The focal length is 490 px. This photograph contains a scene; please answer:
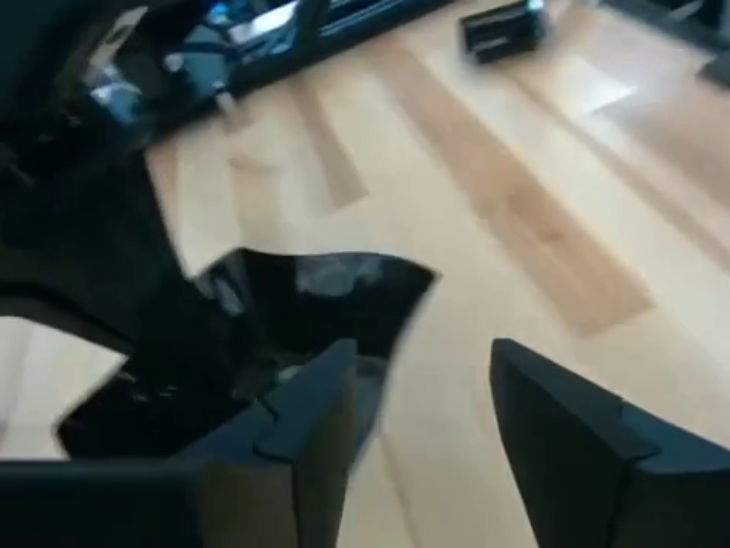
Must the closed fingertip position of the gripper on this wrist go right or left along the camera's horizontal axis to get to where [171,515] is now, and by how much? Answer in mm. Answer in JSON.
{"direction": "left", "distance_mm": 28}

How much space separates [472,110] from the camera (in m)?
0.342

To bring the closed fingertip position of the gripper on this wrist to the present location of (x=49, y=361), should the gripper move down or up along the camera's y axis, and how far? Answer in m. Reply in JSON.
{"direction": "down", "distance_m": 0.034}

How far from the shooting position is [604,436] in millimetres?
63

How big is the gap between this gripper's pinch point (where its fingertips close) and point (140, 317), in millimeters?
92

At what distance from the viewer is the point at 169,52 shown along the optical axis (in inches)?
17.72

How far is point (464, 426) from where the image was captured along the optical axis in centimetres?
20.1

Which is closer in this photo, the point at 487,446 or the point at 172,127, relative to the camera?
the point at 487,446

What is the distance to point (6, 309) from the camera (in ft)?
0.482

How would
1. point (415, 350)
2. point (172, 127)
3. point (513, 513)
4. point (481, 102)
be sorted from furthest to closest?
point (172, 127)
point (481, 102)
point (415, 350)
point (513, 513)

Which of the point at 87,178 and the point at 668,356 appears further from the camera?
the point at 668,356

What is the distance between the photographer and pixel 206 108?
1.495 ft

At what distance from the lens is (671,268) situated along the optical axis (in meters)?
0.216

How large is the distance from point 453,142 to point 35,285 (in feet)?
0.837

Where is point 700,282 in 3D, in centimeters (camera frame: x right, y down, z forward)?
(14.6, 0.4, 20.7)

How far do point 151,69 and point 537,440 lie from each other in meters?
0.464

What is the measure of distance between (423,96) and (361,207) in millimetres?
121

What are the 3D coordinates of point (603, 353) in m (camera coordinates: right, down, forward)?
(0.100, 0.033, 0.201)

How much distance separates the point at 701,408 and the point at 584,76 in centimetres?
23.8

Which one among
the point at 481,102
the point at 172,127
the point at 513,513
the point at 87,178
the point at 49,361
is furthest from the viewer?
the point at 172,127

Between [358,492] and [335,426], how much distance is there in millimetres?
133

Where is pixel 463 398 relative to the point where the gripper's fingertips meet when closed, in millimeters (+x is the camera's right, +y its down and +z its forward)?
(28, 33, 100)

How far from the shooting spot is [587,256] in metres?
0.234

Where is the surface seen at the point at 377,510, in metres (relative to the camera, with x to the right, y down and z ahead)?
(0.005, 0.092, 0.190)

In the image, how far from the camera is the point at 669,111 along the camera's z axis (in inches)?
11.03

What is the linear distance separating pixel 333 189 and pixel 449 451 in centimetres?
19.5

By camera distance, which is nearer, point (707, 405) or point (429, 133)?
point (707, 405)
